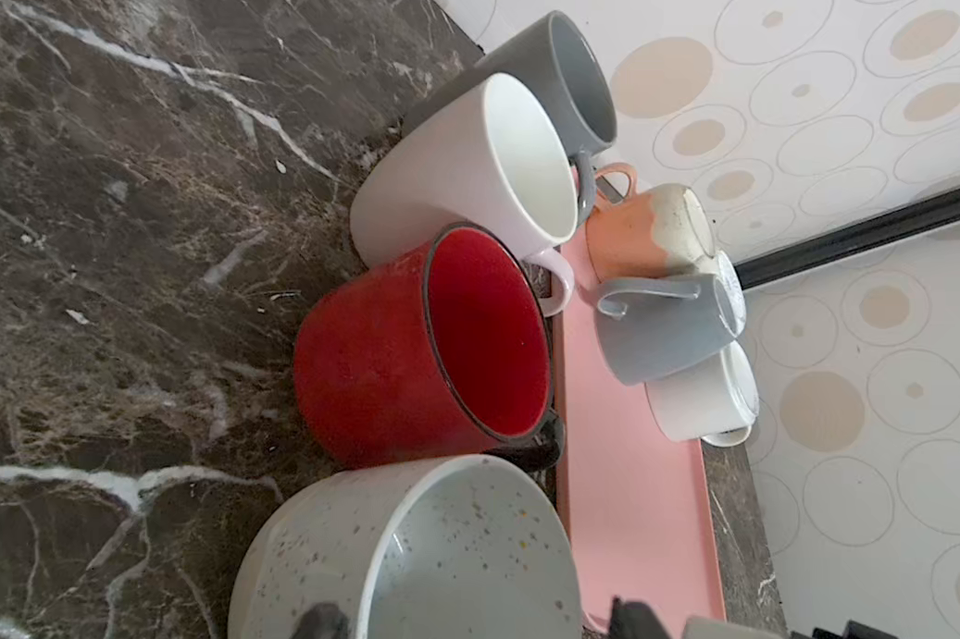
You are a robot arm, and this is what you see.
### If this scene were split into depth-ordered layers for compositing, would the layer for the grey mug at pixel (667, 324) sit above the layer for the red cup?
No

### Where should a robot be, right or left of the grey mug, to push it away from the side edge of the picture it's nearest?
Right

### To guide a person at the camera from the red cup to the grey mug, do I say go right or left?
Right

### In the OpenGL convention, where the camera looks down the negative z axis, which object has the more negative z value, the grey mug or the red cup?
The grey mug

